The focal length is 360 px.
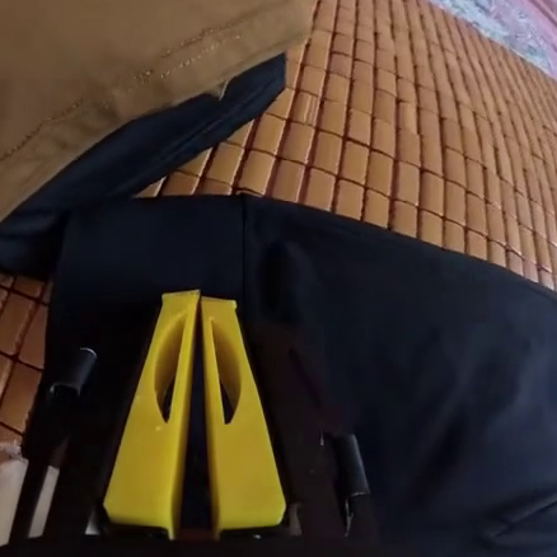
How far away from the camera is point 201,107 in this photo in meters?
0.185

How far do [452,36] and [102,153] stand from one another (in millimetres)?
563

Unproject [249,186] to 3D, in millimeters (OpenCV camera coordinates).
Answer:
(-20, -69, 266)

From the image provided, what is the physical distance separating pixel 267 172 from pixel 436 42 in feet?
1.254

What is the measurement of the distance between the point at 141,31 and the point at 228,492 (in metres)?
0.166

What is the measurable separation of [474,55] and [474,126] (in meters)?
0.196

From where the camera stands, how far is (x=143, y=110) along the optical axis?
142 millimetres

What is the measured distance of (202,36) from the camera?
13.7 cm

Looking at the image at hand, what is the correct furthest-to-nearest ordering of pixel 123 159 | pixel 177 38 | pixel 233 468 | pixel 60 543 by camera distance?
pixel 123 159, pixel 177 38, pixel 233 468, pixel 60 543

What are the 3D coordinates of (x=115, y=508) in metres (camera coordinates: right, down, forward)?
(-0.029, 0.043, 0.053)

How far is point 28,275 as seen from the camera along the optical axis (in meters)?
0.189

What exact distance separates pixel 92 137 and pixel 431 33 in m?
0.521

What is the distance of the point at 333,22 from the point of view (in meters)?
0.382

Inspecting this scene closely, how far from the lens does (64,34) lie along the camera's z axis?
0.108 metres

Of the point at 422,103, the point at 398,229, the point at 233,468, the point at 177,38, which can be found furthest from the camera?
the point at 422,103

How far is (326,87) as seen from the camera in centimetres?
32.9

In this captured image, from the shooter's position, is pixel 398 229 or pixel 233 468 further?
pixel 398 229

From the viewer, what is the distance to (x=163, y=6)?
123 mm

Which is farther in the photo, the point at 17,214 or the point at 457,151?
the point at 457,151

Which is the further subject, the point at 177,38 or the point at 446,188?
the point at 446,188

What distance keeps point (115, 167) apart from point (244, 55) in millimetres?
91

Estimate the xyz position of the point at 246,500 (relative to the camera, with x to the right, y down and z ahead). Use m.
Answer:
(-0.005, 0.042, 0.061)

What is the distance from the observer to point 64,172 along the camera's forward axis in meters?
0.156
